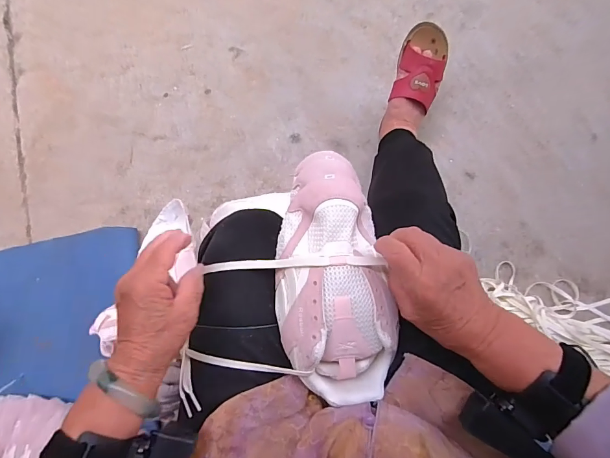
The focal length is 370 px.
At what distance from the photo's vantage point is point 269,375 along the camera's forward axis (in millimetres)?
364

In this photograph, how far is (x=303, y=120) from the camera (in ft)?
2.692

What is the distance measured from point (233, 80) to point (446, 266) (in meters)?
0.697

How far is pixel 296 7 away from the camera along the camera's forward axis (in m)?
0.838

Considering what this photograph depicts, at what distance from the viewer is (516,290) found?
737mm

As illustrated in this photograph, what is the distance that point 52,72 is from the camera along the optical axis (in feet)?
2.821

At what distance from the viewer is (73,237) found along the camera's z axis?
2.690ft

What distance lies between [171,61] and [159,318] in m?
0.734

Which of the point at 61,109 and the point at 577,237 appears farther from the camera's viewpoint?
the point at 61,109

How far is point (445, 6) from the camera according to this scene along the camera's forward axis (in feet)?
2.703

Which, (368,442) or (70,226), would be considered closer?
(368,442)

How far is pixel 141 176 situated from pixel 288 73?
15.72 inches

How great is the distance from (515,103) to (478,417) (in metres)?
0.726

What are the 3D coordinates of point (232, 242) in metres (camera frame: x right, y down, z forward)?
(-0.080, 0.015, 0.406)

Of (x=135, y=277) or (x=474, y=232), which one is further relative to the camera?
(x=474, y=232)

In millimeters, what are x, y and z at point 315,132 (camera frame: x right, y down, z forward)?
(23, -213, 814)

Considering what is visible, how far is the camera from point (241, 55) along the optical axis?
0.831 m

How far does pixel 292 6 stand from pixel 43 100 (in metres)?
0.616

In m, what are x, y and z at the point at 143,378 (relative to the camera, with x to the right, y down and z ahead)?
(-0.125, 0.115, 0.284)

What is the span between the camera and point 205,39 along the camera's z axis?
2.776 ft

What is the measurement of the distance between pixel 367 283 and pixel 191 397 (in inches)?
8.17

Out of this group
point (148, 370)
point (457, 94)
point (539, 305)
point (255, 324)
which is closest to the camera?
point (148, 370)

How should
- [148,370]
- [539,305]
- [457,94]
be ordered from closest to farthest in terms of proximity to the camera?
[148,370]
[539,305]
[457,94]
